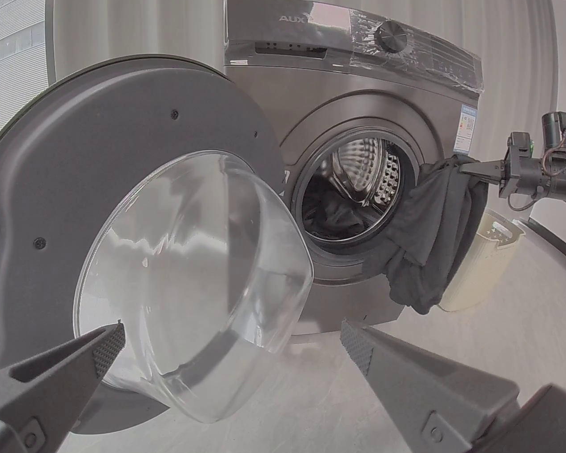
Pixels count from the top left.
Input: the depth at the surface at column 271, row 19?
Output: 28.3 cm
Input: the depth at the surface at column 321, row 127?
Output: 40.6 cm
Input: the depth at the surface at column 257, row 403?
Output: 51.3 cm
Input: the depth at the surface at column 75, row 154?
Output: 9.0 cm
